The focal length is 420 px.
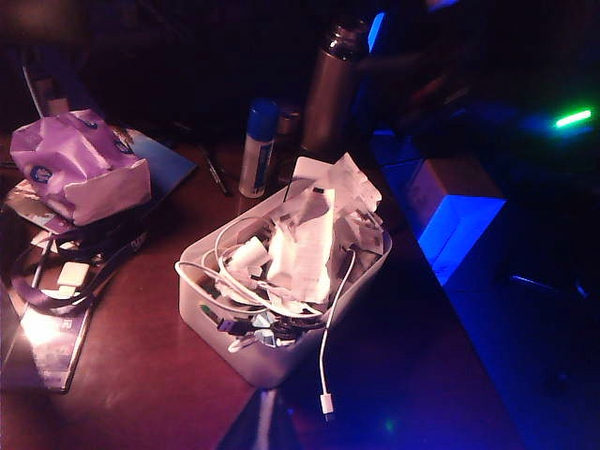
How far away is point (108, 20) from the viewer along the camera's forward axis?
0.807m

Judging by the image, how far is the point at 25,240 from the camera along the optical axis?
49.5cm

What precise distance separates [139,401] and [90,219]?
22.0 centimetres

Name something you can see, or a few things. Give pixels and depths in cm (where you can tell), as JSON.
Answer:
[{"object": "see-through box", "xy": [282, 352]}, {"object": "tall dark flask", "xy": [330, 89], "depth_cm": 64.1}, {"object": "purple bag", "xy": [79, 165], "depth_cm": 47.7}, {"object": "glue", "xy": [255, 147], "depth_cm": 55.6}]

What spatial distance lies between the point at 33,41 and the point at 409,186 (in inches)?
24.05

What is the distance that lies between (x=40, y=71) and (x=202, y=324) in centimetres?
43.1

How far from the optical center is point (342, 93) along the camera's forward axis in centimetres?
64.5

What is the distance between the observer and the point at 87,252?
492mm

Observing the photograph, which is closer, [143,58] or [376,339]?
[376,339]

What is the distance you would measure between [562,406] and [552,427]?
98mm

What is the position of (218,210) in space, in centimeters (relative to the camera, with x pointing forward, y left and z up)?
(59.8, 12.5, 2.2)

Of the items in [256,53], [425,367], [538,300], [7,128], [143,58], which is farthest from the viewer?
[538,300]

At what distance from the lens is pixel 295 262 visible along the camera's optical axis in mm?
475

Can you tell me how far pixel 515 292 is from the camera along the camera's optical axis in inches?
67.08

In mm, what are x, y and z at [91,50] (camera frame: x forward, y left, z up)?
(780, 395, 321)

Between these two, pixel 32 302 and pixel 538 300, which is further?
pixel 538 300

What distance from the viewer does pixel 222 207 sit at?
23.71 inches

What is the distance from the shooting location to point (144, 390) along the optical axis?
16.25 inches
